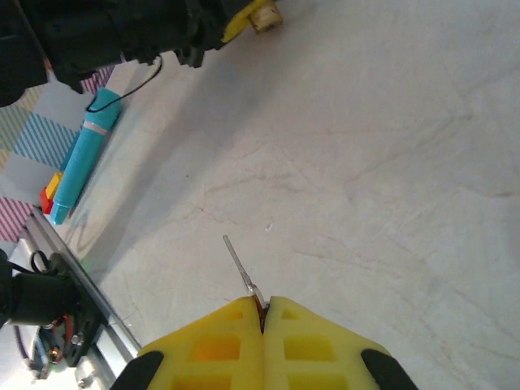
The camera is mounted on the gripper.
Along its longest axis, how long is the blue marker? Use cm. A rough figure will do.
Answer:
23 cm
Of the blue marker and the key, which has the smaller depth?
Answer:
the key
